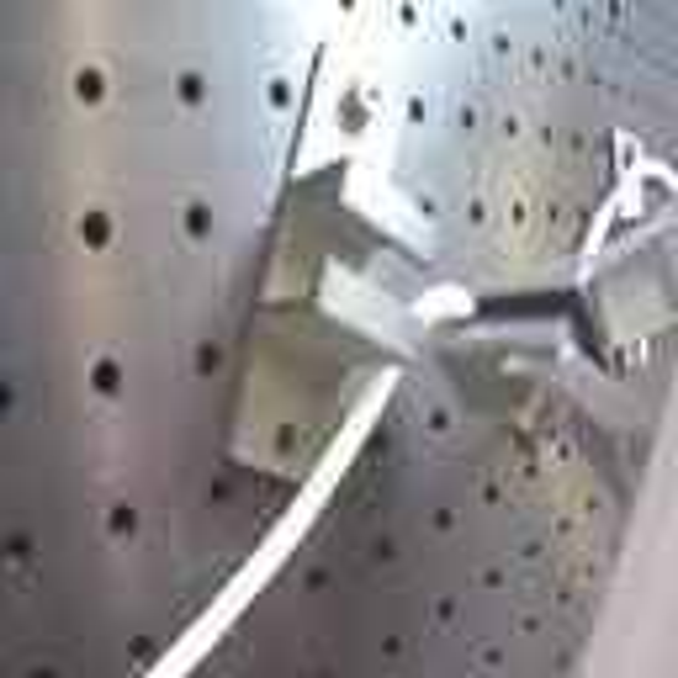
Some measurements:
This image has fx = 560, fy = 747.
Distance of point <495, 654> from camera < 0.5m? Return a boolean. true
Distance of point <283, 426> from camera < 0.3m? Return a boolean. true
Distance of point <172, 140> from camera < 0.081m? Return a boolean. false
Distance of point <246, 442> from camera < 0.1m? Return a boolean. false
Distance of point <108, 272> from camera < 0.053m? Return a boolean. false
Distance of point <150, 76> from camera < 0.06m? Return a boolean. false
